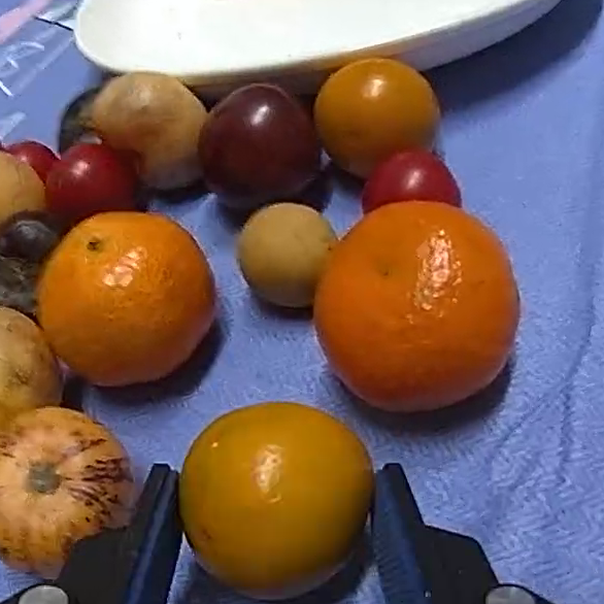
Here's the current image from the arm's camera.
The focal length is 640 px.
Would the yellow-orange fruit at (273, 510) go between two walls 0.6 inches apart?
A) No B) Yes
A)
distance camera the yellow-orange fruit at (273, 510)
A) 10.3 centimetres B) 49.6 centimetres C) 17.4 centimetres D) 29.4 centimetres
A)
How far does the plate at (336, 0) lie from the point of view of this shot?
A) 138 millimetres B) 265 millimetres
B)
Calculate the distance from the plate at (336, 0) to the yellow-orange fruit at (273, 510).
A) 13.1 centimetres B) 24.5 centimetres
B)
